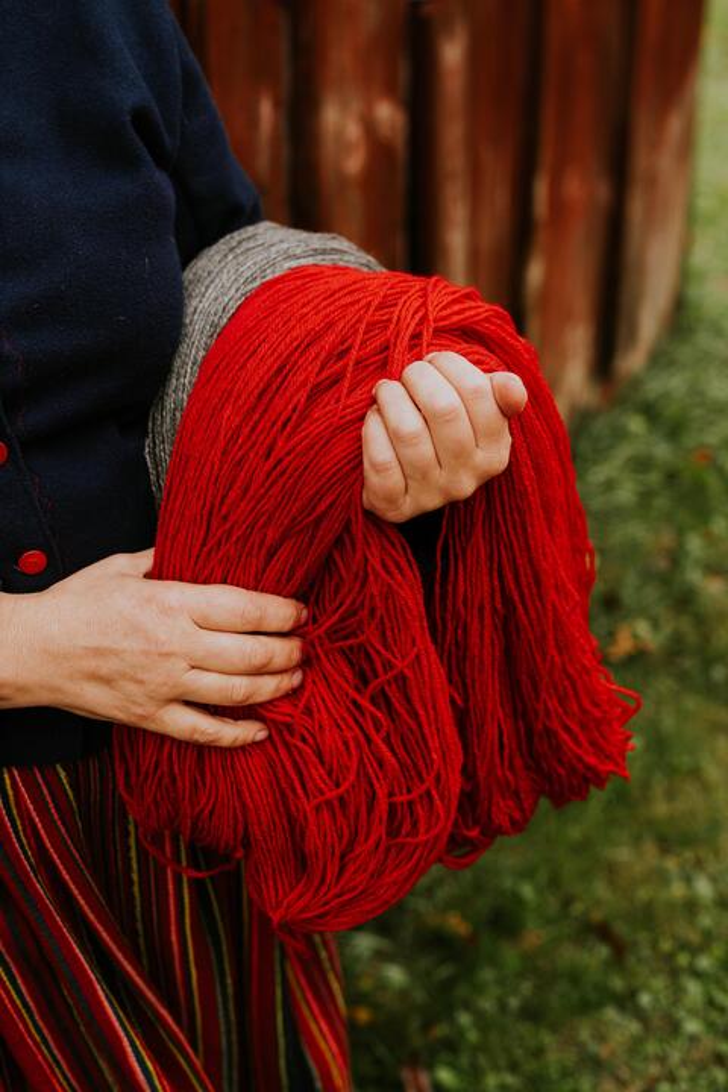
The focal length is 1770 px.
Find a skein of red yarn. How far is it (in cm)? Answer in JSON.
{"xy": [373, 634], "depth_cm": 108.6}
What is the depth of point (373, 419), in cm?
101.9
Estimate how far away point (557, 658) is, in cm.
114.9
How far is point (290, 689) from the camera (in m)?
1.102
